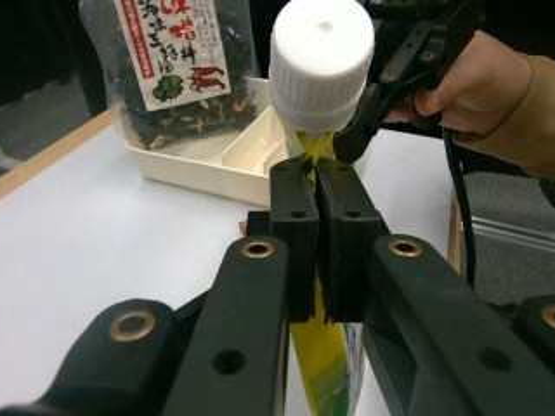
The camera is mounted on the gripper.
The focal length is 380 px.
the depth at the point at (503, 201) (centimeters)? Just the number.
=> 151.7
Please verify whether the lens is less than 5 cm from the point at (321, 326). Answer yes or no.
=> No
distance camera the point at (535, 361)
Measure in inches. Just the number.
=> 1.9
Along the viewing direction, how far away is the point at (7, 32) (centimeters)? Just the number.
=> 203.1
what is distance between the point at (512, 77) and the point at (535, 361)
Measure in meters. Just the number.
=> 0.275
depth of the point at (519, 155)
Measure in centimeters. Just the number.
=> 31.1
